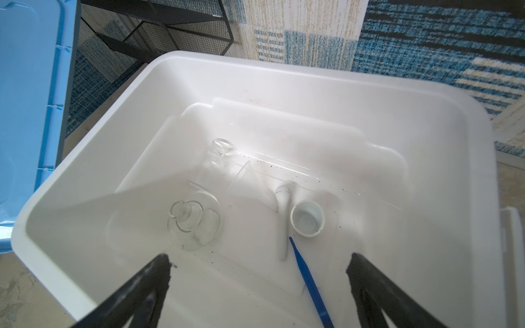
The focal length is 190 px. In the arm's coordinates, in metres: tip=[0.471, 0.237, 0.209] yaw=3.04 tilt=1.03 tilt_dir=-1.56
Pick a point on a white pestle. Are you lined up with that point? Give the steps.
White pestle: pixel (283, 194)
Going straight down, the gripper lands at: (283, 276)
Offset right in the picture ≈ 0.009 m
Offset up in the picture ≈ 0.105 m
Picture right, in the arm's axes = (cos(yaw), sin(yaw)) = (cos(3.04), sin(3.04)) = (-0.995, 0.101)
Picture up, in the arm's axes = (-sin(yaw), cos(yaw)) = (-0.101, -0.995)
Move = offset right × picture right + offset up × picture up = 0.009 × (-0.995, 0.101) + 0.105 × (-0.101, -0.995) = (-0.020, -0.104) m
New position = tip + move = (0.471, 0.237) + (-0.020, -0.104) = (0.451, 0.133) m
Distance to move = √((-0.020)² + (-0.104)²) = 0.106 m
Lined up (within 0.02 m)? 0.106 ≥ 0.02, so no
